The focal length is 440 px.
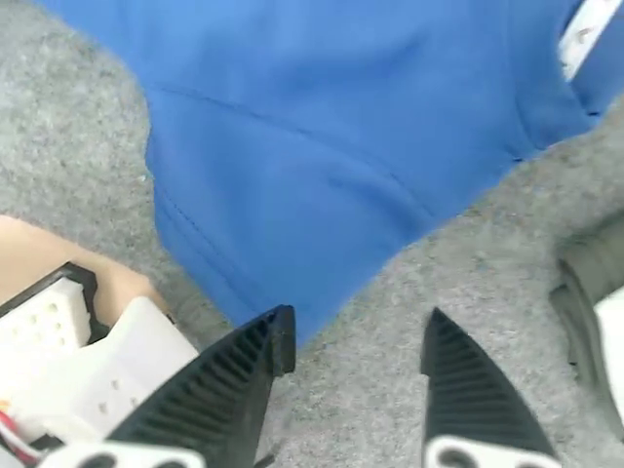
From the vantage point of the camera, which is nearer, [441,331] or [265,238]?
[441,331]

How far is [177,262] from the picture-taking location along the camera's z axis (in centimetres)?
20.8

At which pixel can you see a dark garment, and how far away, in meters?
[585, 283], 0.206 meters

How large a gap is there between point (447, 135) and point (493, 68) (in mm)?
33

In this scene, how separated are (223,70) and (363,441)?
218 millimetres

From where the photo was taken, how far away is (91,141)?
0.188 m

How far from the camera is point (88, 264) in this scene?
0.207 meters

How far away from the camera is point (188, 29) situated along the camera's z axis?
0.575 feet

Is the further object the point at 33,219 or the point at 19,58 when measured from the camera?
the point at 33,219

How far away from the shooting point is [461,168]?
0.208 metres

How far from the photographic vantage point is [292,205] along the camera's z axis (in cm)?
20.3

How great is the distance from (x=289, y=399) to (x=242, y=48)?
0.593ft

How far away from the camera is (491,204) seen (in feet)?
0.723

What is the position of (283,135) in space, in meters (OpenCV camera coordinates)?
(-0.017, -0.044, 0.194)

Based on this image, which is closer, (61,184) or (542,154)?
(61,184)

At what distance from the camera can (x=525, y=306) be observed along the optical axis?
0.245m

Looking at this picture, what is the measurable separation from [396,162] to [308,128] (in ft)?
0.142

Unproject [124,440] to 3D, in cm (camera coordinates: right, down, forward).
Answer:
(-3.4, 3.6, 7.6)
